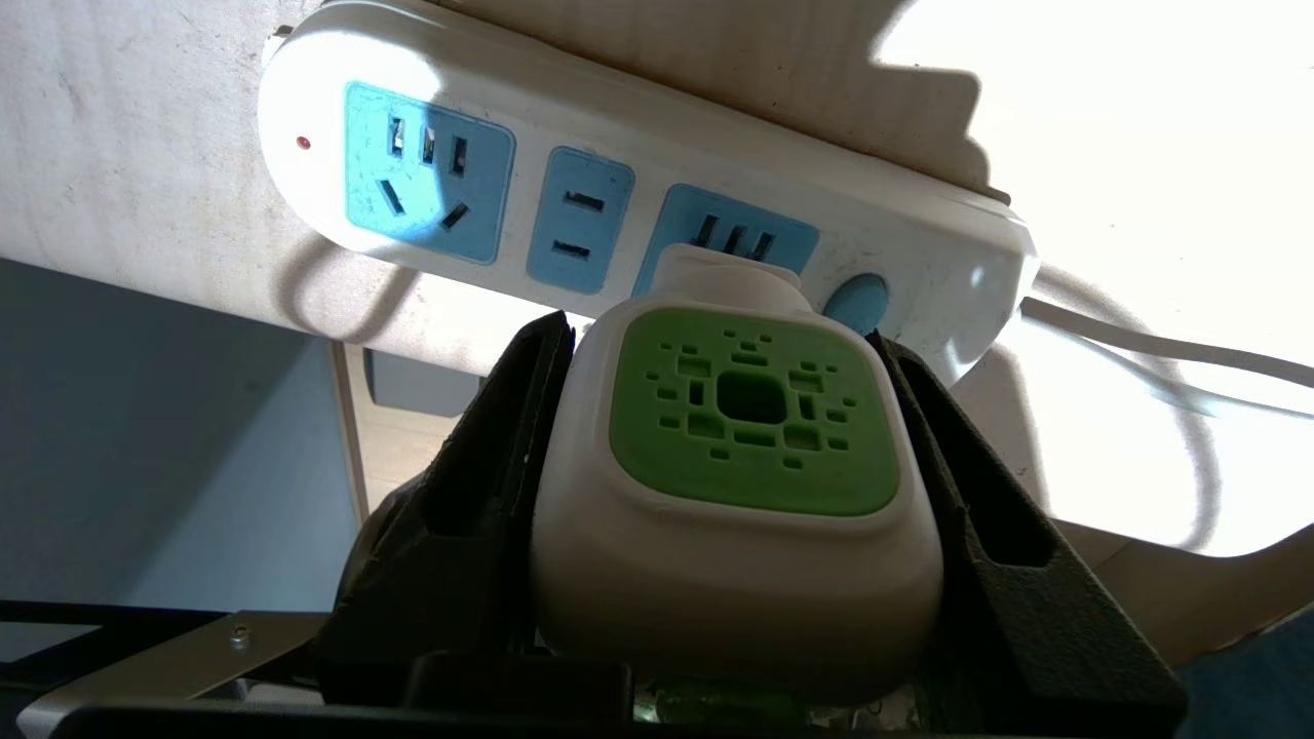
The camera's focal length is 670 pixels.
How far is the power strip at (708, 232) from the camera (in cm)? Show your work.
Physical size ≈ 17.8 cm
Edges: (261, 83), (999, 329)
Size in pixels = √((999 - 261)² + (329 - 83)²) = 778 px
Distance = focal length · physical size / size in pixels = 670 · 17.8 / 778 = 15.3 cm
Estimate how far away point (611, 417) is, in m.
0.085
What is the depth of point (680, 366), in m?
0.093
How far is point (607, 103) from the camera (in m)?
0.144
